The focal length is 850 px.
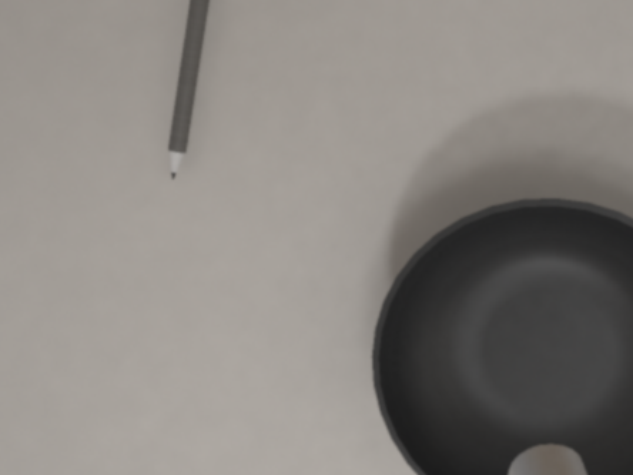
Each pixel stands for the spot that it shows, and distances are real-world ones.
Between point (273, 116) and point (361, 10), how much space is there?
0.063 meters

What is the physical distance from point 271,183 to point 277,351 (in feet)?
0.270

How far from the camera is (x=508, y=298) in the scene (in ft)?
1.219

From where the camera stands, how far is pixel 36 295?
45.0 centimetres

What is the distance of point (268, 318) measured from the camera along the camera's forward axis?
16.21 inches

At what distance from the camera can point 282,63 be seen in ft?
1.282

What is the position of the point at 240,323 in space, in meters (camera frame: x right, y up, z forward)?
(-0.038, -0.042, 0.417)

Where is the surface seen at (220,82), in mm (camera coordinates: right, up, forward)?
(-46, 74, 401)

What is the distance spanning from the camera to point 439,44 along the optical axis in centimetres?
36.9

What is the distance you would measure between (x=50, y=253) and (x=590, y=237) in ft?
0.885

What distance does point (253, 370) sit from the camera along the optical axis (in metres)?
0.418

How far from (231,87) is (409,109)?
0.086 metres

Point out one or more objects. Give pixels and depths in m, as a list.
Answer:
- pen (190, 57): 0.395 m
- bowl (556, 358): 0.369 m

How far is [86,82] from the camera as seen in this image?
42.2 centimetres

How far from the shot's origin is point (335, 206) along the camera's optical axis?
1.290 ft
